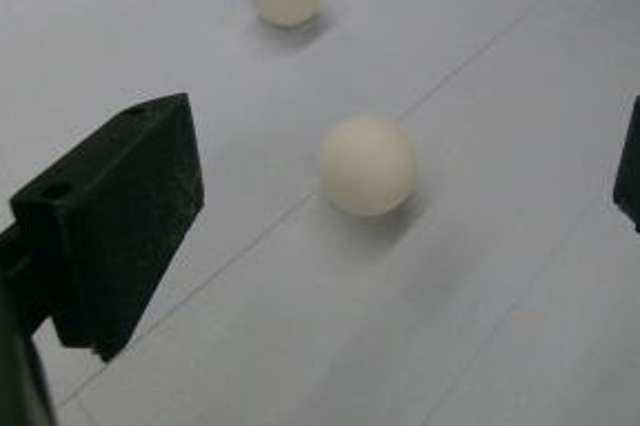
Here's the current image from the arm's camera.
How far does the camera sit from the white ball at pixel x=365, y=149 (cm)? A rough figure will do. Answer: Measured from the camera, the white ball at pixel x=365, y=149 is 18 cm away.
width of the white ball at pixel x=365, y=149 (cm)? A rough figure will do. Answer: The width of the white ball at pixel x=365, y=149 is 4 cm.
